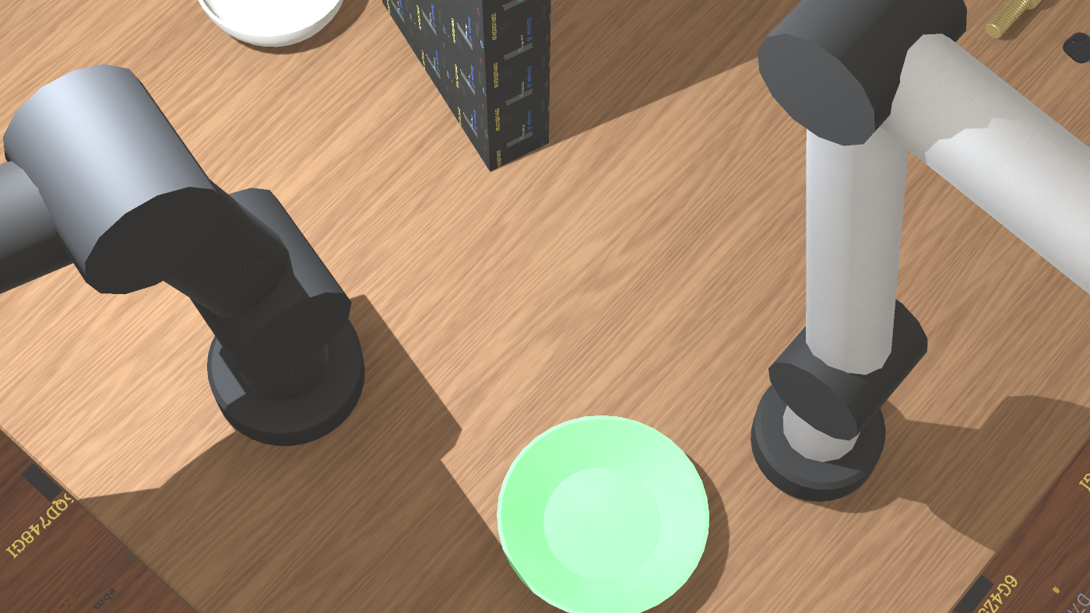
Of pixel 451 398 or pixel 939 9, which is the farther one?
pixel 451 398

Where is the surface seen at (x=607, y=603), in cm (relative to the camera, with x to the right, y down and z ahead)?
(4.5, 21.3, 124.6)

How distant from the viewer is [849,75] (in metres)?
0.850

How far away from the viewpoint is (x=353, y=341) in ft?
4.304

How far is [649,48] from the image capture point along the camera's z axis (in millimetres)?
1466

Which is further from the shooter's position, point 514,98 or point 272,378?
point 514,98

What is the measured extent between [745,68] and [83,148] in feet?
2.203

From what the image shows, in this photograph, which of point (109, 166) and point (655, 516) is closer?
point (109, 166)

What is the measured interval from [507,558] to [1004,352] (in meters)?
0.421

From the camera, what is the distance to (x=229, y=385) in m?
1.296

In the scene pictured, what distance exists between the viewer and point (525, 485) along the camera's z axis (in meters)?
1.285

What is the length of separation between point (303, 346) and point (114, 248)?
0.259m

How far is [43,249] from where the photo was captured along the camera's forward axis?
0.973 metres

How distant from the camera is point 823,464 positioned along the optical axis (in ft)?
4.175

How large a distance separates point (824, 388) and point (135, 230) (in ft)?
1.494

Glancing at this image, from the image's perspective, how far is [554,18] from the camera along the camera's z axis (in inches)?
58.21

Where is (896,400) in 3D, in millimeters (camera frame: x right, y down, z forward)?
(269, 72, 1332)
